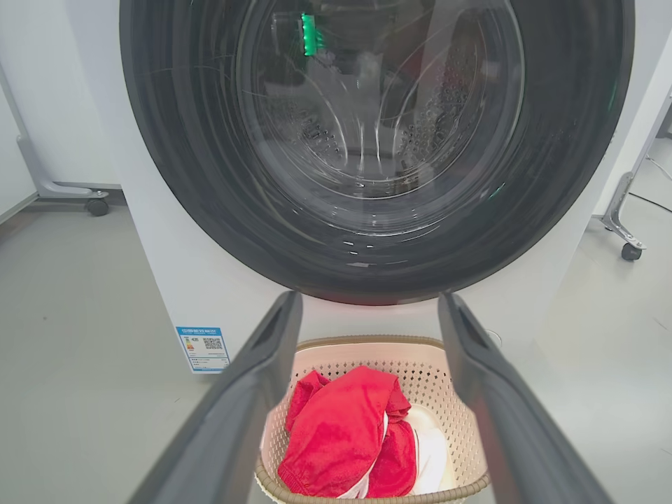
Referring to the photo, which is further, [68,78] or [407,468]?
[68,78]

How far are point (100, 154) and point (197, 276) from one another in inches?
29.80

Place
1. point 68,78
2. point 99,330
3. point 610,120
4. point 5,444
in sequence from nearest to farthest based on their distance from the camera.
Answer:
point 610,120 < point 5,444 < point 99,330 < point 68,78

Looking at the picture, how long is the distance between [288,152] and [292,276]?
14.9cm

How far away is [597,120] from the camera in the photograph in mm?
315

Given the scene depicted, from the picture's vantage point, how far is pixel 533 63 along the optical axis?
1.071 ft

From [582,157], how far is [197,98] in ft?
1.295

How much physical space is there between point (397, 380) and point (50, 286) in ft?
2.242

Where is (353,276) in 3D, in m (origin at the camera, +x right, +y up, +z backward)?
(0.023, -0.031, -0.428)

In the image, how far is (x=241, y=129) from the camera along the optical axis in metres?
0.381

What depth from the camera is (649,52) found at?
0.294 m

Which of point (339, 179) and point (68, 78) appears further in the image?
point (68, 78)

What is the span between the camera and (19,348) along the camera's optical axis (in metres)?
0.584

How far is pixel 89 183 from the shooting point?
1.058 m

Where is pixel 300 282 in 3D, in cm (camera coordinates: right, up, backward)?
(-4.3, -3.9, -44.0)

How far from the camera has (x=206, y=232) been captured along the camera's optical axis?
0.422m

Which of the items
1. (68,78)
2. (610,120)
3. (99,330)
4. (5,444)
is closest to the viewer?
(610,120)

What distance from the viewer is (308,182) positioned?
41.3 centimetres

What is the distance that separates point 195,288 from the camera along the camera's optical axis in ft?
1.617

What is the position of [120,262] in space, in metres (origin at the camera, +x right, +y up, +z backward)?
(-0.464, -0.023, -0.790)

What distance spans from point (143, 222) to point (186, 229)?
52mm

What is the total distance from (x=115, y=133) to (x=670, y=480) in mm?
946
